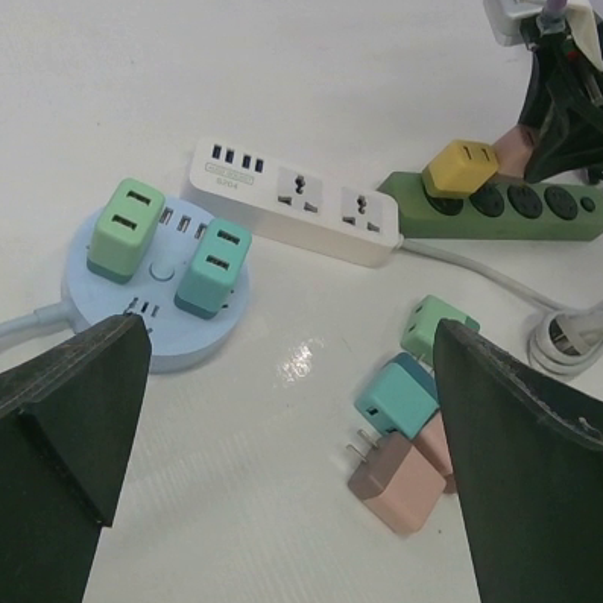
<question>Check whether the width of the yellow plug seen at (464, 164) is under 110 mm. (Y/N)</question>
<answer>Y</answer>
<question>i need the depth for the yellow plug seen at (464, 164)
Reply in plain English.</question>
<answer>The estimated depth of the yellow plug seen at (464, 164) from the camera is 436 mm.</answer>
